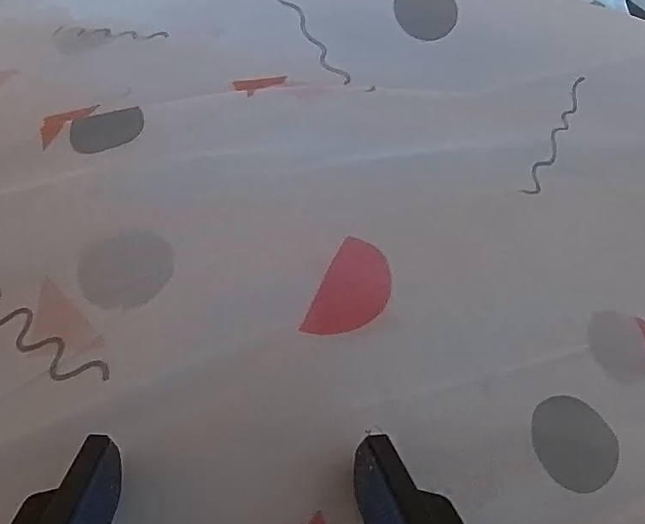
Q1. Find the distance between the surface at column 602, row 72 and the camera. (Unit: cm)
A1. around 22.6 cm

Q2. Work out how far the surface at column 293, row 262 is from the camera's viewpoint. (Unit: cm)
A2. around 16.1 cm

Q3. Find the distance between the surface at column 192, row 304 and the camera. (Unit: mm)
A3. around 148 mm

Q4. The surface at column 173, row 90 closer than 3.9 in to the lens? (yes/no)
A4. no

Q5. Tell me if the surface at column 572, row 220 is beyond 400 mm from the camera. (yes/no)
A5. no

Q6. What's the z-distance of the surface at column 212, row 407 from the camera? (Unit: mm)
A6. around 128 mm

